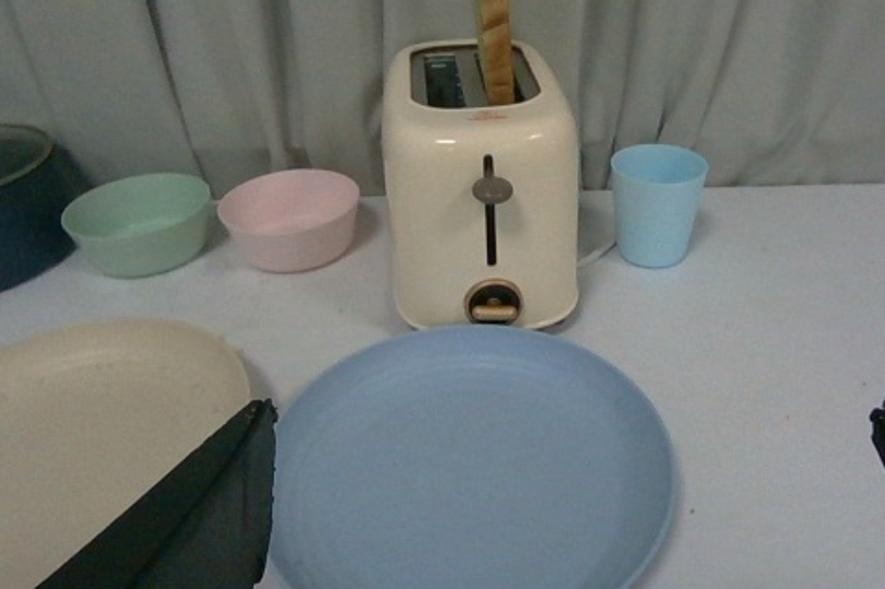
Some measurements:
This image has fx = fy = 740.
What lateral offset do the fingertips have to make up to be aligned with the beige plate at <43, 452>?
A: right by 27 centimeters B: left by 27 centimeters
B
fingertips to the beige plate at <43, 452>, forward component along the gripper's axis only?
A: 14 centimeters B: 41 centimeters C: 24 centimeters D: 70 centimeters
C
Project the fingertip-to-blue plate at <469, 480> vector onto the approach axis: how long is it?
A: 10 centimeters B: 22 centimeters
B
sideways offset the blue plate at <469, 480> vs gripper
Round it.
Left by 2 centimeters
